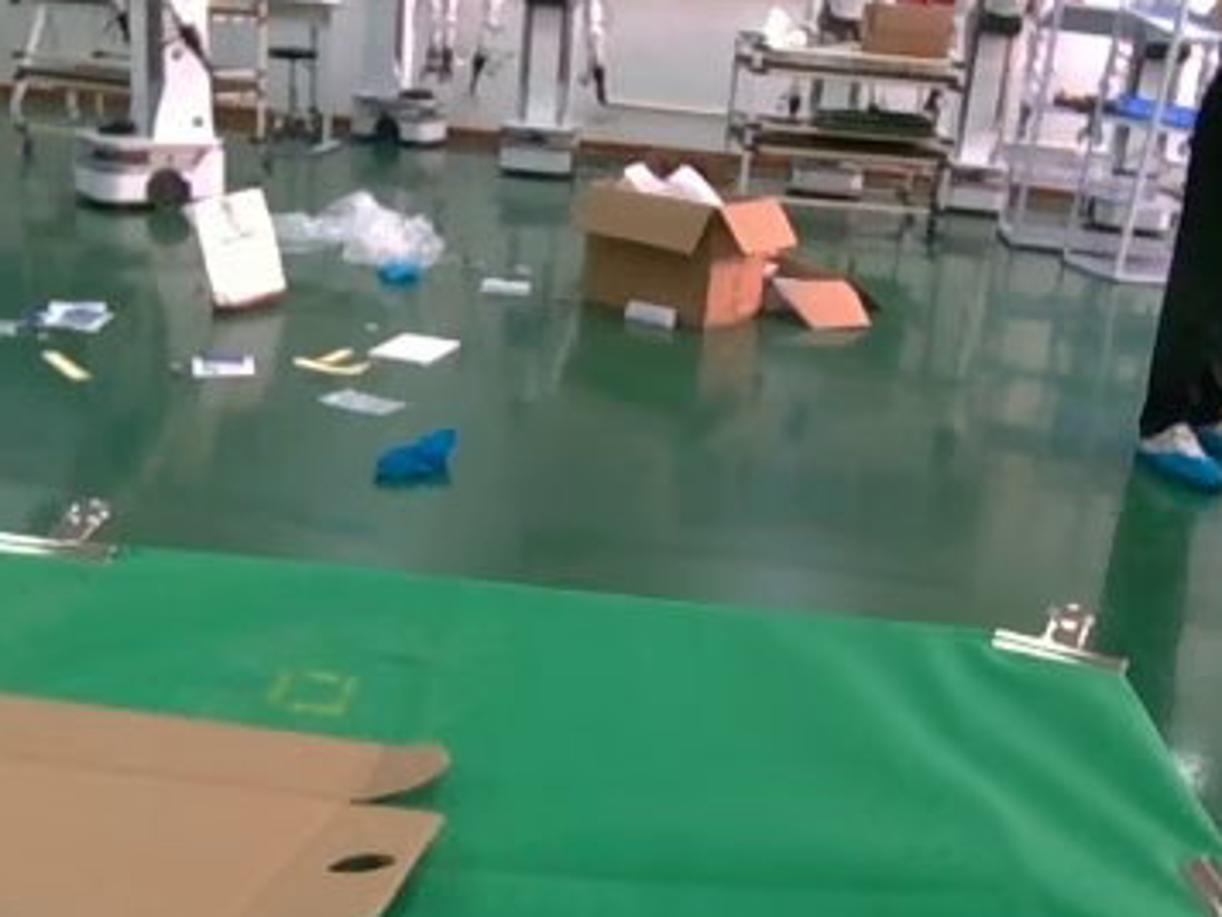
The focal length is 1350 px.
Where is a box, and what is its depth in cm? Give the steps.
Pixel: (688, 259)
Endpoints: (587, 248), (768, 267)
Apparent span = √((768 - 587)² + (267 - 248)²) = 182 px
True span ≈ 60.1 cm
Distance = focal length × true span / apparent span = 1350 × 60.1 / 182 = 445.8 cm
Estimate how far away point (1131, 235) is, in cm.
574.3
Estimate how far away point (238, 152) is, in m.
5.859
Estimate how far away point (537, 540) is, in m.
2.756
